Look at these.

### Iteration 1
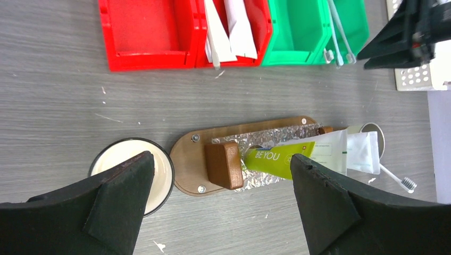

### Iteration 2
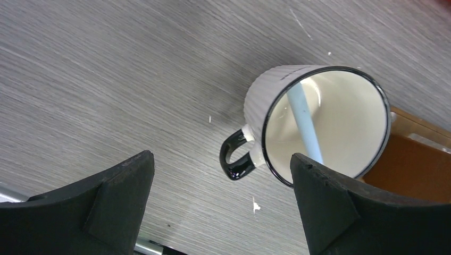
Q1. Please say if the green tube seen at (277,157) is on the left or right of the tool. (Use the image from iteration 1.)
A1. right

